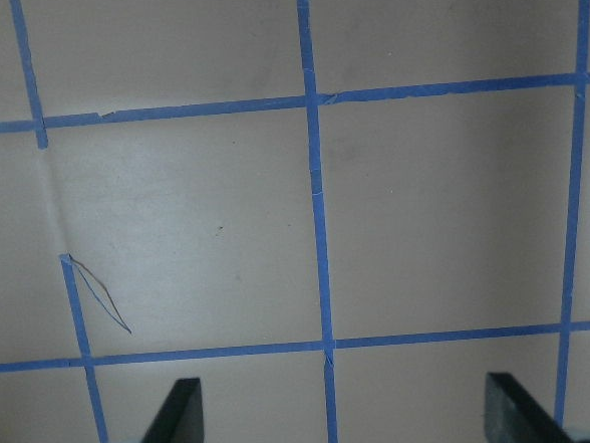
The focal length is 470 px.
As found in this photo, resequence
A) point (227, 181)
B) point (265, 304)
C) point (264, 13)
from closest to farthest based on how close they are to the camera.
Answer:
point (264, 13)
point (227, 181)
point (265, 304)

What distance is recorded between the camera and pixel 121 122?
16.68 inches

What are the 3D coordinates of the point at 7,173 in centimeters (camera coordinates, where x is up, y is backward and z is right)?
(4.5, -43.7, -26.6)

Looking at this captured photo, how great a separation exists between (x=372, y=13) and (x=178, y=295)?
318 mm

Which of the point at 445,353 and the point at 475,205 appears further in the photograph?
the point at 445,353

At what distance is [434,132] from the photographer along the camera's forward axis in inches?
16.55

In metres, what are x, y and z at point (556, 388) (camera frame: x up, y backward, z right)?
(-0.175, -0.484, 0.275)

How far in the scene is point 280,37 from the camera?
40.3 cm

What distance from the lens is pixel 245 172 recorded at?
1.421 feet

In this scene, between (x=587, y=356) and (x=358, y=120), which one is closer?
(x=358, y=120)

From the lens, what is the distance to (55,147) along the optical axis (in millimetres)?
430

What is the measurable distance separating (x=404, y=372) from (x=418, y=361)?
1.9 cm

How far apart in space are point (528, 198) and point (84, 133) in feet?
1.359

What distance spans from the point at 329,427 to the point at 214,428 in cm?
12.4

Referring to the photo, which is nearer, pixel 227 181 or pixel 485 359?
pixel 227 181

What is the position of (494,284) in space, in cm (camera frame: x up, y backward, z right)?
(-6.2, -45.6, 19.6)

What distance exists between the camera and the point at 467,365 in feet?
1.572

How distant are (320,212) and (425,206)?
0.100 m

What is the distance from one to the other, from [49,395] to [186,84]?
1.159 feet

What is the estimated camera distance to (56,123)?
0.424m

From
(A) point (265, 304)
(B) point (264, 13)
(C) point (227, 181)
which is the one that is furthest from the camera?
(A) point (265, 304)

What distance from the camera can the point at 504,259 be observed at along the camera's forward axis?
450mm

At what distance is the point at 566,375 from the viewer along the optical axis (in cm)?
48.0
